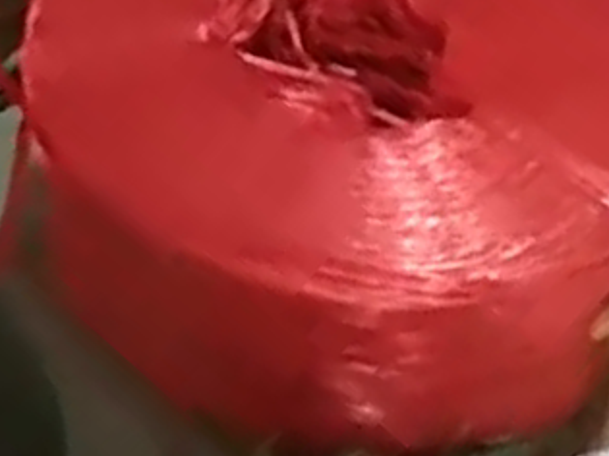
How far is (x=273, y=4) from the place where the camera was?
604 mm

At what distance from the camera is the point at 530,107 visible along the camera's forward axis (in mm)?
559

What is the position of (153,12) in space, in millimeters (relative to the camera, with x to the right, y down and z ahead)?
(-67, -97, 590)

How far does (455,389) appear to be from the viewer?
1.801 feet

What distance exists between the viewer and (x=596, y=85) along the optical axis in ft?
1.868

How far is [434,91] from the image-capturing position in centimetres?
57.0

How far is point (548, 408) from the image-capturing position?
566 millimetres

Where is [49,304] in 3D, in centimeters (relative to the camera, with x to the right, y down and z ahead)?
(-12.2, 3.7, 63.0)

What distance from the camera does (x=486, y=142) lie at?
0.545 m

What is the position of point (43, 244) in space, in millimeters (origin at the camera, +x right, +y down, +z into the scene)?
(-123, 8, 618)

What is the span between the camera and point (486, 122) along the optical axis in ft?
1.813

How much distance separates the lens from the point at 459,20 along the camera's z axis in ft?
1.934

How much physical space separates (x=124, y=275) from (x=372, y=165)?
0.461ft
